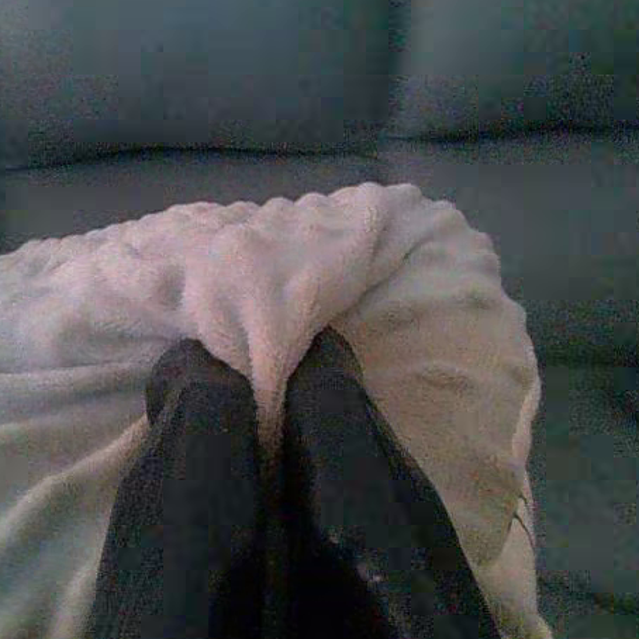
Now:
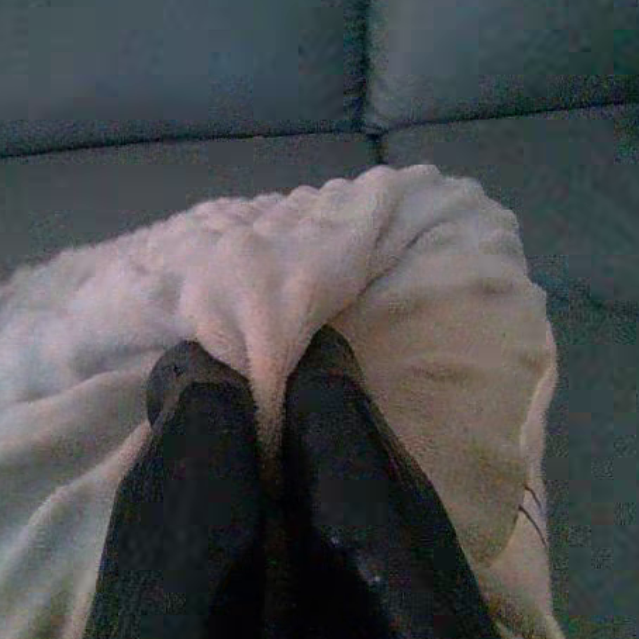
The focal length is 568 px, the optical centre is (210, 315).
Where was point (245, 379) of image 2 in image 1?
moved
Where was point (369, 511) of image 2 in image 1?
on the gripper
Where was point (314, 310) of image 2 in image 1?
moved
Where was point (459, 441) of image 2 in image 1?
moved
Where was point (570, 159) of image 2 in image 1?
[589, 434]
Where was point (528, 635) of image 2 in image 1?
on the gripper
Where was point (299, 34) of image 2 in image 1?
hidden
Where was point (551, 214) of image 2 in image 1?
[575, 504]
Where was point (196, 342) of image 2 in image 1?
moved
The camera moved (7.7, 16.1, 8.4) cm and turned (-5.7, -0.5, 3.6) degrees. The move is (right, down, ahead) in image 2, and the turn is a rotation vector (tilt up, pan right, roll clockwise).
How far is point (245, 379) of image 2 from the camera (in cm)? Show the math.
In image 1: it moved, so can't triangulate
Depth by eye ≈ 7.8 cm
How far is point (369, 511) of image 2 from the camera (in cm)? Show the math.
In image 1: it moves with the camera, so can't triangulate
Depth by eye ≈ 6.0 cm
